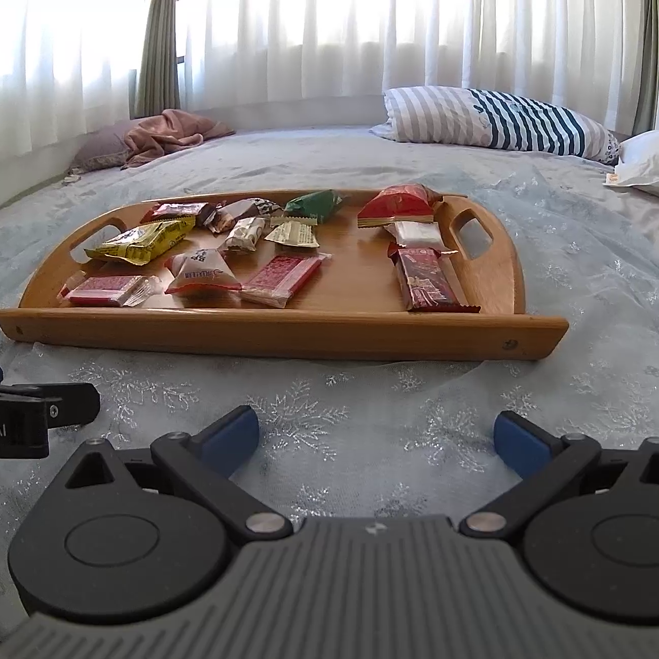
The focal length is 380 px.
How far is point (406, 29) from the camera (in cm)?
127.0
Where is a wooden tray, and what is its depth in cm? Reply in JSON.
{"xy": [291, 337], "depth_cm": 17.7}
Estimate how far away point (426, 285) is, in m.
0.208
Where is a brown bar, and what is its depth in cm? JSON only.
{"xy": [428, 279], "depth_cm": 21.4}
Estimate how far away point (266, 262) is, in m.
0.265
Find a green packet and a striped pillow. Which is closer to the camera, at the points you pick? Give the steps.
Green packet: pixel (316, 204), depth: about 32.8 cm
Striped pillow: pixel (499, 122), depth: about 109.5 cm
Compare the depths: 32.8 < 109.5
Closer to the camera: green packet
